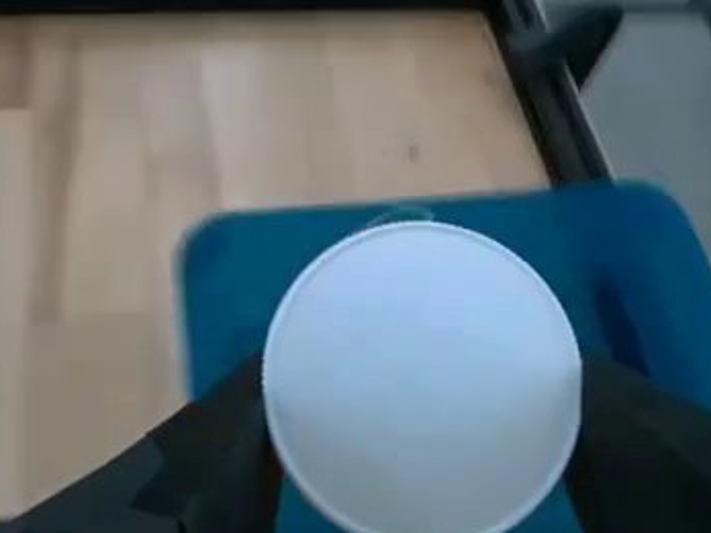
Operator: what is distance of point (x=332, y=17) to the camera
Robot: 13.9 inches.
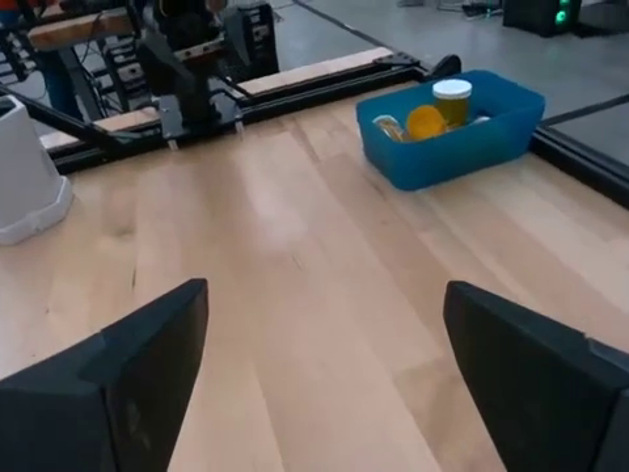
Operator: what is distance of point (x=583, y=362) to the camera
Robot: 2.7 inches.
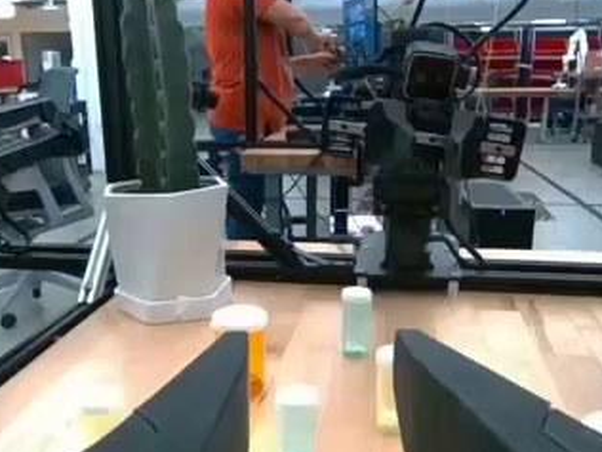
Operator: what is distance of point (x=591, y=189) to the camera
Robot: 199.5 inches.
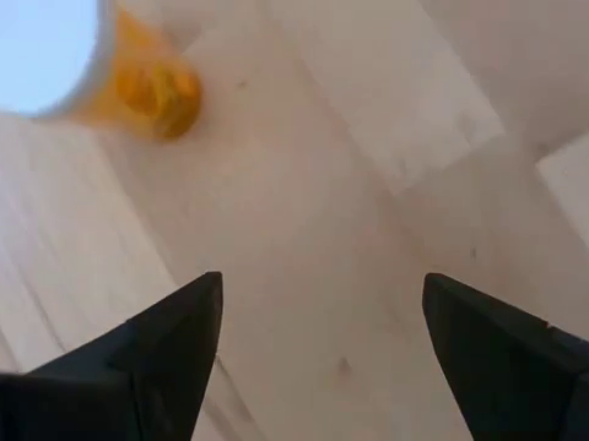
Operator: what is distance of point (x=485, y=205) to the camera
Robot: 5.6 inches.
